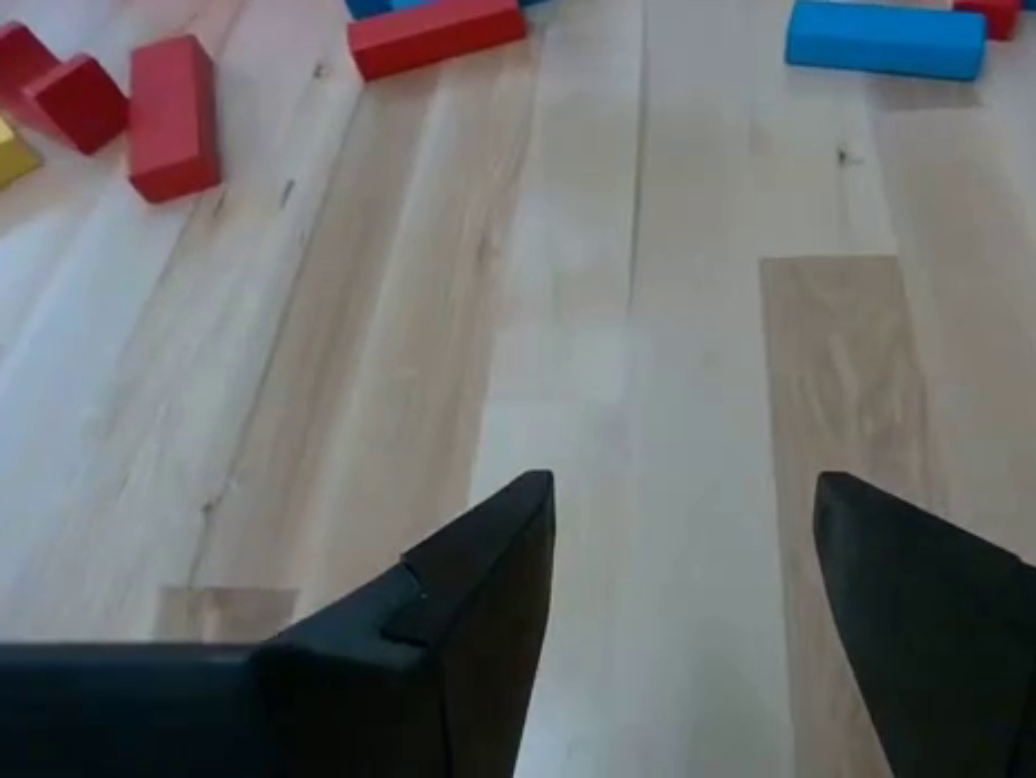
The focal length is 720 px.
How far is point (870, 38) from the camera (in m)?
0.28
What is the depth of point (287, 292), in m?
0.26
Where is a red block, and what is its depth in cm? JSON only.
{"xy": [174, 154], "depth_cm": 27.8}
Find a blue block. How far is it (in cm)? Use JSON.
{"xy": [899, 41], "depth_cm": 27.7}
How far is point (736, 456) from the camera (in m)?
0.21
